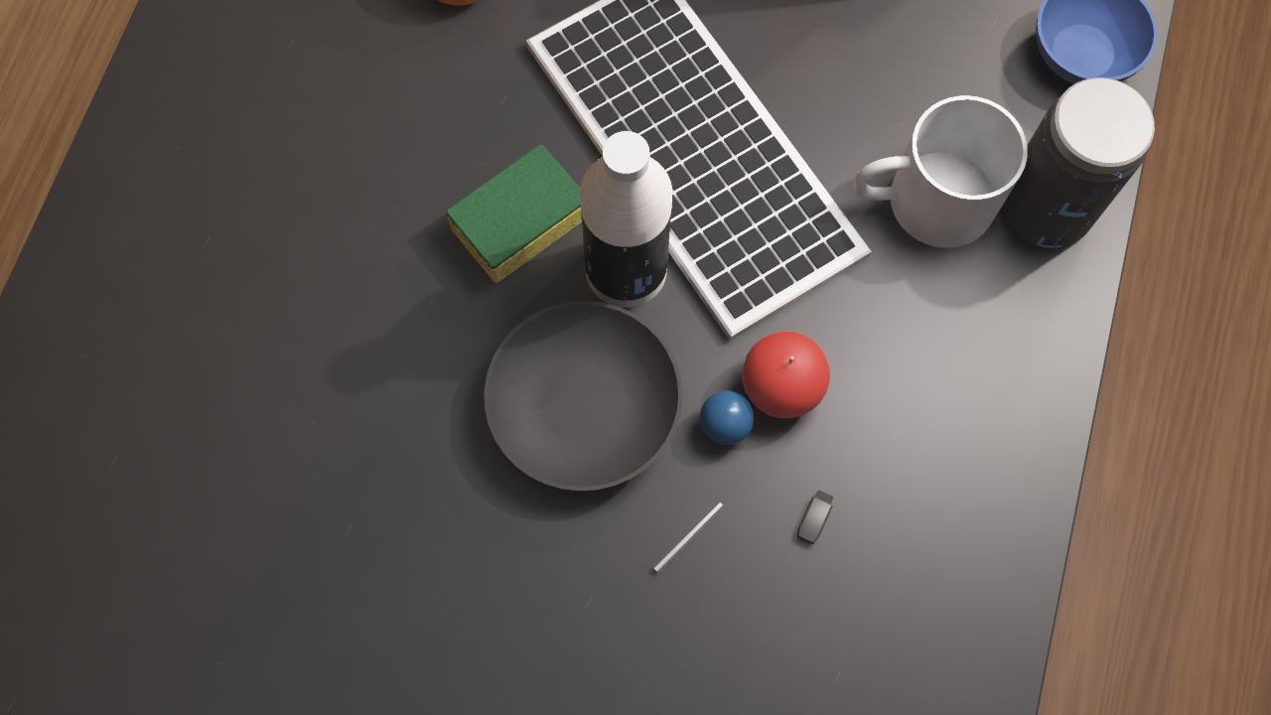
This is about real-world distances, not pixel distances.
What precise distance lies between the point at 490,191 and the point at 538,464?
21.4 centimetres

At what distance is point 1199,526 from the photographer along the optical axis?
6.069 feet

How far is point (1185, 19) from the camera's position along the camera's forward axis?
209.5 centimetres

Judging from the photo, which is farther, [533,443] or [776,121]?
[776,121]

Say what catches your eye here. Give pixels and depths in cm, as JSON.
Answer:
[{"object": "sponge", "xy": [516, 213], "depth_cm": 104.9}, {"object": "bowl", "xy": [1095, 38], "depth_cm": 113.5}]

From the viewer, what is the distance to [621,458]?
1.015 metres

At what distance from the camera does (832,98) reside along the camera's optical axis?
3.677 ft

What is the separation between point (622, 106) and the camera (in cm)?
109.9

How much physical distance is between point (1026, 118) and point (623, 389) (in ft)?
1.307

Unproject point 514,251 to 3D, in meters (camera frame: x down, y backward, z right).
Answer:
(-0.080, -1.040, -0.091)

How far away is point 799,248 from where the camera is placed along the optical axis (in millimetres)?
1064

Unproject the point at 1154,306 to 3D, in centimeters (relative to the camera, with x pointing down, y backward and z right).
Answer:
(-7.2, -194.9, 73.1)

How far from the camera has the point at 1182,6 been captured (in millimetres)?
2102

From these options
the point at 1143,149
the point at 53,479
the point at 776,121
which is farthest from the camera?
the point at 776,121

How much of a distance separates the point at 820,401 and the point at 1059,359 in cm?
19.5

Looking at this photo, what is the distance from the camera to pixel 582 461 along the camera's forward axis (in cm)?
101.8

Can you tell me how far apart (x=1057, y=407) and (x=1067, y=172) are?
183mm

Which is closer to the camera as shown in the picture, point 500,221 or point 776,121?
point 500,221
